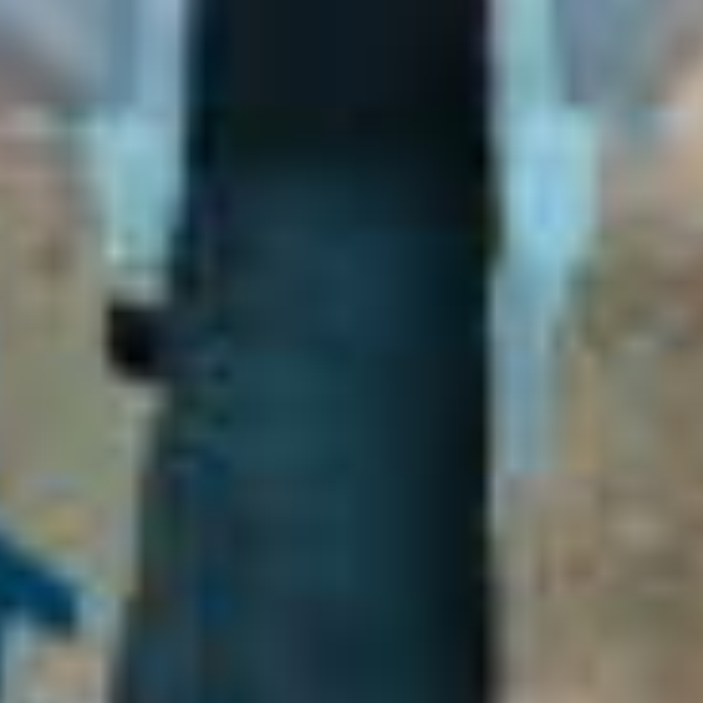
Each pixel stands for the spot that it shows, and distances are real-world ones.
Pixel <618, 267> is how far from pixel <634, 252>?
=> 0.004m
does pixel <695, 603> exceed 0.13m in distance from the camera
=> yes
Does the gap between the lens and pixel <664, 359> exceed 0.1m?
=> yes
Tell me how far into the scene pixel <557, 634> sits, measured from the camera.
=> 0.264m
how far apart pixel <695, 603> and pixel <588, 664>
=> 0.020m
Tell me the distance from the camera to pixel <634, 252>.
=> 0.292m
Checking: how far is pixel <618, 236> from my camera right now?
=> 0.294m
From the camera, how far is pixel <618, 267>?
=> 0.291m
